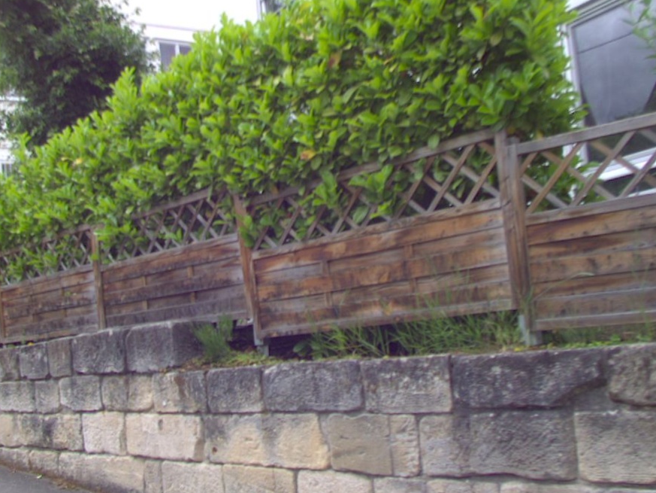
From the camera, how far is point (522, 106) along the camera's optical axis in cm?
376

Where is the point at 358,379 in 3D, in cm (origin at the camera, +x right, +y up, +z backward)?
(14, -62, -359)

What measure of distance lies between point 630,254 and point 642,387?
2.42 feet

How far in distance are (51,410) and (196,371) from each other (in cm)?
182

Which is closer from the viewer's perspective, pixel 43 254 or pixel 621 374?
pixel 621 374

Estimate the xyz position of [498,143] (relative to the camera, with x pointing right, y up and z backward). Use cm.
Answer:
(83, 48, -388)

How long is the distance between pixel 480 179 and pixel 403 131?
0.52 metres

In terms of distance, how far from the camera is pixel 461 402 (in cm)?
332

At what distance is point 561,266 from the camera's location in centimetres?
366

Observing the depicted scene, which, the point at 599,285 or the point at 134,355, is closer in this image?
the point at 599,285

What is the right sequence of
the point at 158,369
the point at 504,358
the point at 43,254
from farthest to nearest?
1. the point at 43,254
2. the point at 158,369
3. the point at 504,358

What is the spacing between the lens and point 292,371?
3878 mm

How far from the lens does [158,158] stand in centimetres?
545

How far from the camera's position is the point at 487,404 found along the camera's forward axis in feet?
10.8

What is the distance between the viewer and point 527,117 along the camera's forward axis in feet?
12.7

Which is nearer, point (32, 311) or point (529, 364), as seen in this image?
point (529, 364)

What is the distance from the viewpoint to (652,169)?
137 inches

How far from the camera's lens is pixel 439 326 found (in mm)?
4594

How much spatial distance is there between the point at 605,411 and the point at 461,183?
1437mm

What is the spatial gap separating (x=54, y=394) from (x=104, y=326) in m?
0.65

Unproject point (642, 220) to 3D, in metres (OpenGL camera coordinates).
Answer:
(1.36, 0.10, -3.49)

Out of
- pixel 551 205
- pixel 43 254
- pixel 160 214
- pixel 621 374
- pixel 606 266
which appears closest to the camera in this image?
pixel 621 374

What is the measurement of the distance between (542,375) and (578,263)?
2.39 ft
